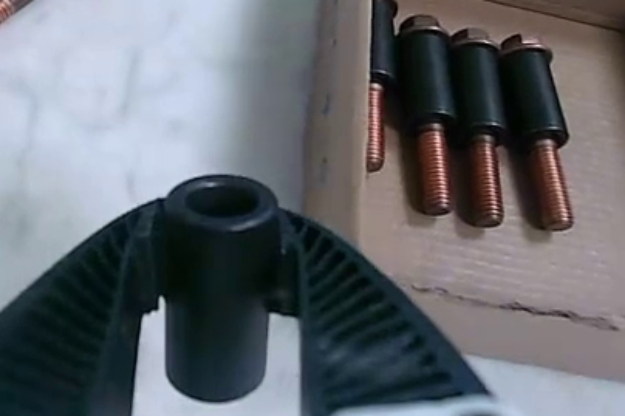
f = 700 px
1. Work out how far the upright black sleeve is from the camera's viewpoint. Tell me briefly.
Looks like 12 cm.
2. What's the minimum gripper opening that fits around the upright black sleeve? Tell me briefly.
Just about 2 cm.
3. how far away is the cardboard box from the camera in this shot
Answer in a sentence.
Its depth is about 21 cm.
4. Please, the length of the upright black sleeve? Tell me briefly.
Around 4 cm long.
